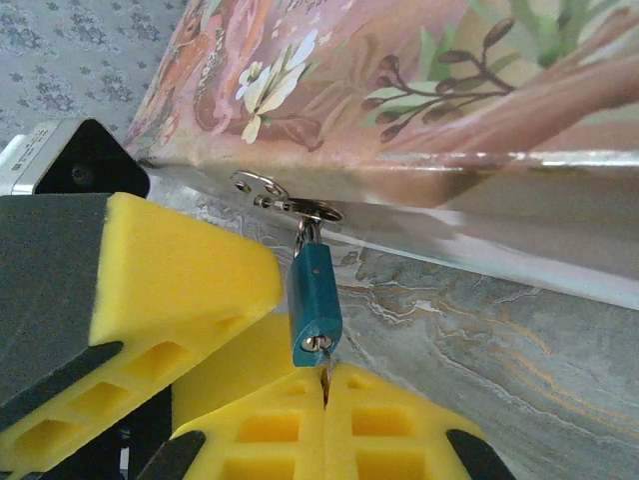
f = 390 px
In this image, the depth of the surface at 21,117 is roughly 21.1 inches.
In camera coordinates, the key at pixel 324,382 has a depth of 3.2 inches.
Measured from the camera, the closer of the surface at 308,376 and the surface at 60,148 is the surface at 308,376.
The distance separating the surface at 398,400 and the key at pixel 324,382 is roughly 0.6 inches.
The surface at 127,396 sits 3.1 inches from the camera.
The estimated depth of the surface at 398,400 from the camera is 2.9 inches.
The depth of the surface at 398,303 is 6.0 inches.
